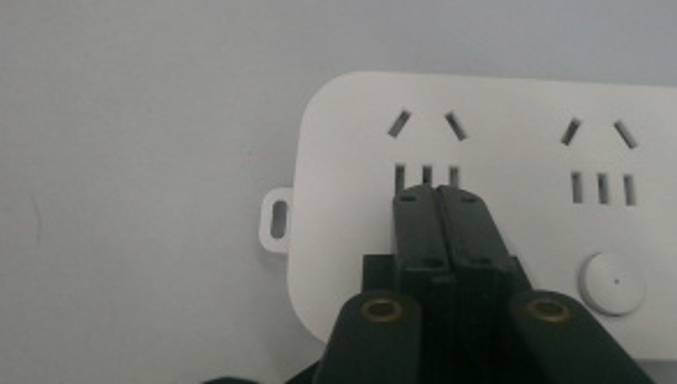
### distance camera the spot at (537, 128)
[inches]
4.7 inches.

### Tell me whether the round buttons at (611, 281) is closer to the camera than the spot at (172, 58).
Yes.

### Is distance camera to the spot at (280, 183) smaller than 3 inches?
No.

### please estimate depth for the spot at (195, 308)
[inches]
5.5 inches.

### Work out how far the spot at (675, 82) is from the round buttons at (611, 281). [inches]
3.5 inches.

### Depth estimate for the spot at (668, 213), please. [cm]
11.2 centimetres.

